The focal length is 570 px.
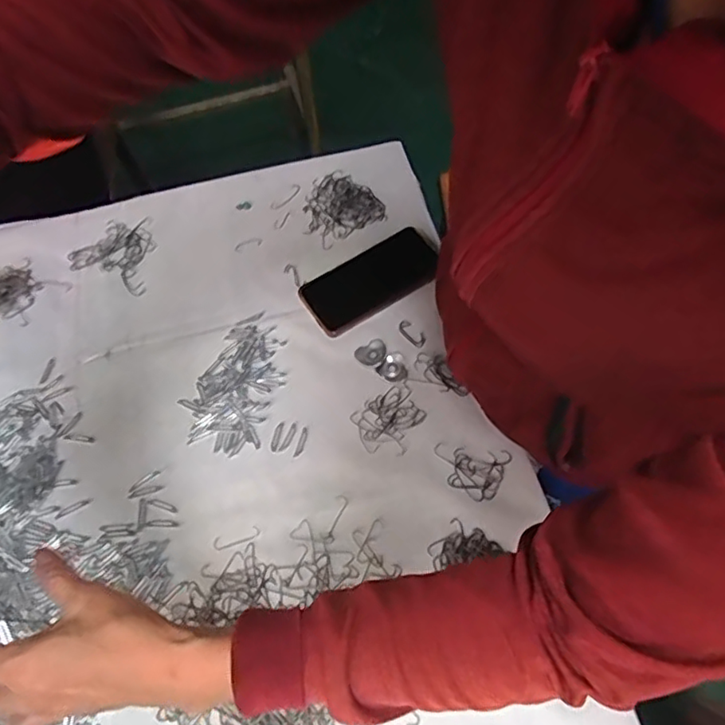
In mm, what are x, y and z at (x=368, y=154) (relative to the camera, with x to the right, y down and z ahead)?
(8, -287, 790)

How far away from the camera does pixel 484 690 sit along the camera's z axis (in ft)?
0.920

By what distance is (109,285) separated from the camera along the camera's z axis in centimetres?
70.5

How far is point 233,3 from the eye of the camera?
1.003ft

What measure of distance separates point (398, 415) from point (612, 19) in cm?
45.0

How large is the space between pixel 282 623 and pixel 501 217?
24.4 cm

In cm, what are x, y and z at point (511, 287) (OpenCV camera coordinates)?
(7.8, -3.9, 29.9)

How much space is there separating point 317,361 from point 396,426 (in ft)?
0.384

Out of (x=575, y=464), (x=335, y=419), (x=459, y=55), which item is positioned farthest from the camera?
(x=335, y=419)

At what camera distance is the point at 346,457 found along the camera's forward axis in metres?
0.586

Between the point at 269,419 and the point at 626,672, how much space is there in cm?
41.8

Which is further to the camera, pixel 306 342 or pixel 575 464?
pixel 306 342

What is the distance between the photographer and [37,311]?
0.692 metres

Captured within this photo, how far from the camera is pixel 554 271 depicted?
0.276m

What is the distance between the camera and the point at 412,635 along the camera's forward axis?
290mm

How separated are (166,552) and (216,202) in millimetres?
445

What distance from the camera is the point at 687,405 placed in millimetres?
214

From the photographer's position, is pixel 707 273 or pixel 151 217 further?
pixel 151 217

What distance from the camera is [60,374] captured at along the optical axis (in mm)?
647

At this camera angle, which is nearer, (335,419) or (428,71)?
(335,419)

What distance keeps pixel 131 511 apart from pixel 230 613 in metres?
0.146

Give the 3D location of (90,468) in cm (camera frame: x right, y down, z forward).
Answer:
(-28.2, 10.9, 59.5)

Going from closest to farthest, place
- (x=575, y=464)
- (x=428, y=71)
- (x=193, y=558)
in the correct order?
(x=575, y=464) < (x=193, y=558) < (x=428, y=71)
